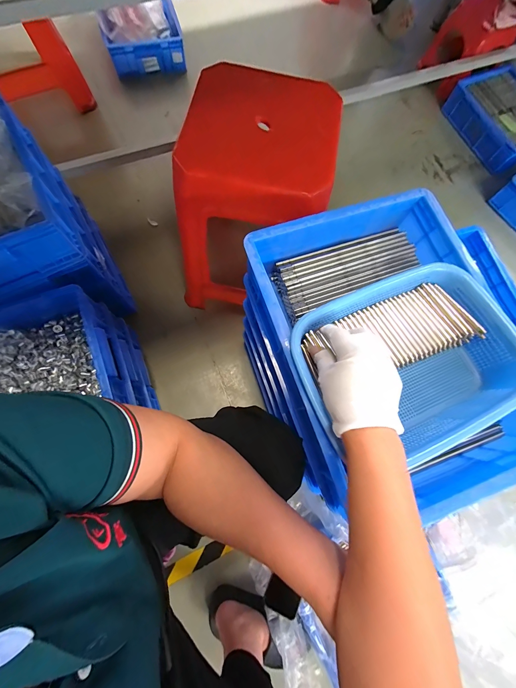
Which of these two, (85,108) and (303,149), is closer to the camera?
(303,149)

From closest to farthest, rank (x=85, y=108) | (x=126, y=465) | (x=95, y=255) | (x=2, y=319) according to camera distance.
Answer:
(x=126, y=465)
(x=2, y=319)
(x=95, y=255)
(x=85, y=108)

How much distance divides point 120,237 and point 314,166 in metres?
0.74

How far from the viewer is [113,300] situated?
733mm

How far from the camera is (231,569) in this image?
0.69 metres

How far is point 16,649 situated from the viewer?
0.399 ft

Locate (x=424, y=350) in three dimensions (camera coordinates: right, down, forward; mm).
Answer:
(236, 9, 374)

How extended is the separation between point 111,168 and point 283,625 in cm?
131.9

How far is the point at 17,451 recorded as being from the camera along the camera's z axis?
16.5 cm

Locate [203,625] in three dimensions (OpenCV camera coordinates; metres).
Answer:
(-0.132, 0.682, 0.643)

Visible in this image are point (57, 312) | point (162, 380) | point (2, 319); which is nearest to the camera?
point (2, 319)

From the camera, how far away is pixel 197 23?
1.12 metres

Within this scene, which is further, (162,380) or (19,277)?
(162,380)

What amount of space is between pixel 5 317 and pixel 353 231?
673mm

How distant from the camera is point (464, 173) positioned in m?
1.06

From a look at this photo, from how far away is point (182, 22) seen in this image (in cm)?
109.7

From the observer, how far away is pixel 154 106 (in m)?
1.15

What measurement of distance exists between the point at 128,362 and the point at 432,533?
35.96 inches

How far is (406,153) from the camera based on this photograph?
108.7 cm

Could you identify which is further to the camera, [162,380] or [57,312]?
[162,380]

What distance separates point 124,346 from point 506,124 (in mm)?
1684

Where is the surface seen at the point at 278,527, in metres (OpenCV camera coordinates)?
(0.020, 0.180, 0.260)

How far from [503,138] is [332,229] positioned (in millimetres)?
1249
